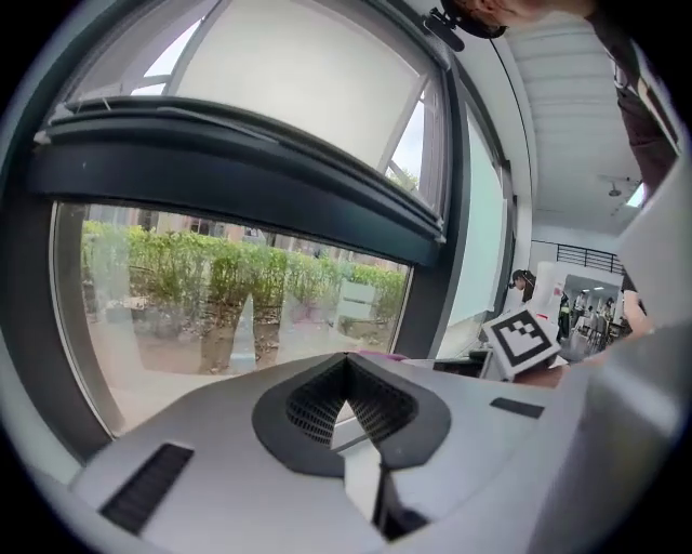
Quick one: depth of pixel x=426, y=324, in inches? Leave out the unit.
17

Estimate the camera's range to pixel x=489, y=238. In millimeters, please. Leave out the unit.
981

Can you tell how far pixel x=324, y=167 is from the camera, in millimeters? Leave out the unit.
186

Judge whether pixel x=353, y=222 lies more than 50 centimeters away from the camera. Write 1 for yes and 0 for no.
0

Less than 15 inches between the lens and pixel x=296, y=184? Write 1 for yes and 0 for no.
1

